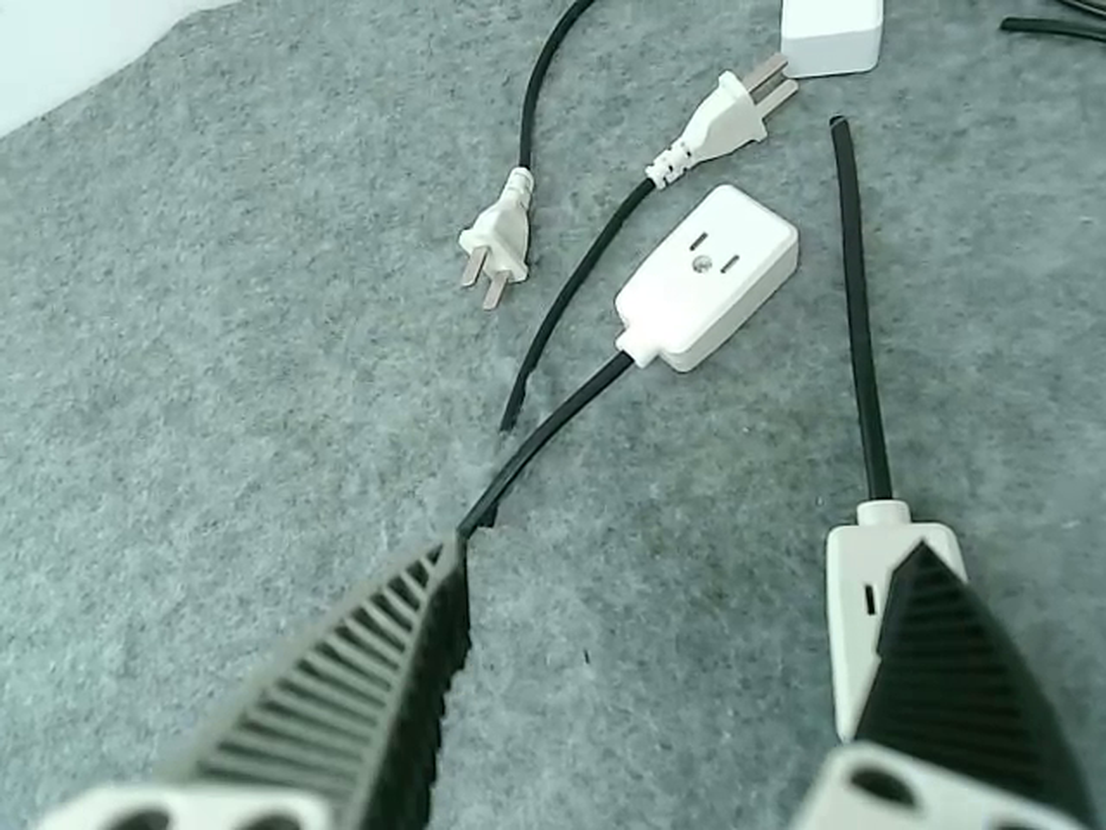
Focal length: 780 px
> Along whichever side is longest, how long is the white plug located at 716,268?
I'd guess 2.2 in.
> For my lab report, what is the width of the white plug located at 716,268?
Something like 1.3 in.
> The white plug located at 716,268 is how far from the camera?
About 8.8 in.
